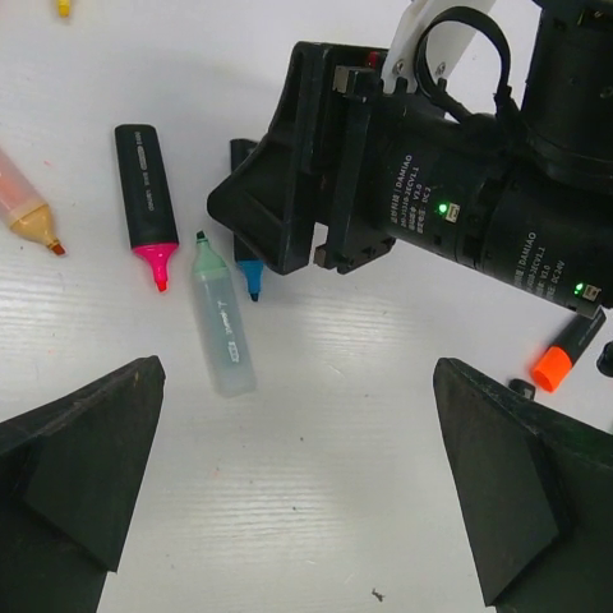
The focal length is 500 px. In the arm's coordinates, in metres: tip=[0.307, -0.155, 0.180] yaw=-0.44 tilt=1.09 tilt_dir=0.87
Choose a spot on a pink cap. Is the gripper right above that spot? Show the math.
Pink cap: pixel (156, 256)
Spot straight below the gripper: (185, 377)
Gap right in the image ≈ -0.022 m
Gap up in the image ≈ 0.068 m
Image right, in the arm's axes = (cos(yaw), sin(yaw)) = (cos(-0.44), sin(-0.44)) = (0.905, -0.426)
Image up, in the arm's axes = (-sin(yaw), cos(yaw)) = (0.426, 0.905)
Move = gap right · image right + gap up · image up = -0.022 · (0.905, -0.426) + 0.068 · (0.426, 0.905) = (0.009, 0.071) m
New position = tip + move = (0.307, -0.155) + (0.009, 0.071) = (0.316, -0.084) m
Length of the move = √(0.009² + 0.071²) = 0.072 m
Lined up (within 0.02 m)? 0.072 ≥ 0.02, so no
